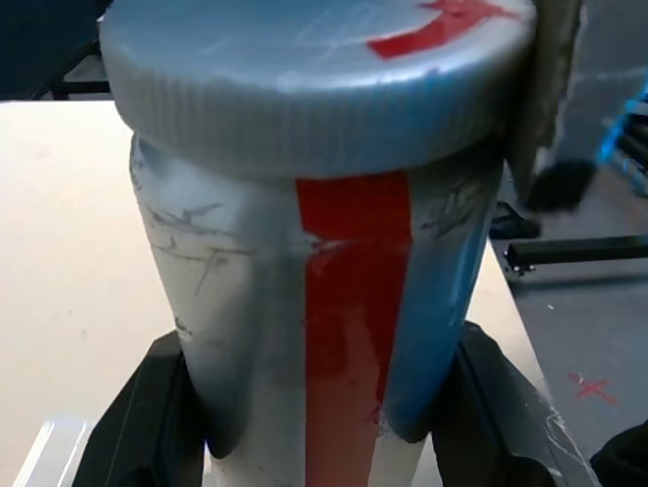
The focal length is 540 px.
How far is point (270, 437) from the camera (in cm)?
10.1
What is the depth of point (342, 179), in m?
0.066
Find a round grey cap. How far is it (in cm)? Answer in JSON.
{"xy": [283, 80], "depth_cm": 5.7}
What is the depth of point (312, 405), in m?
0.092
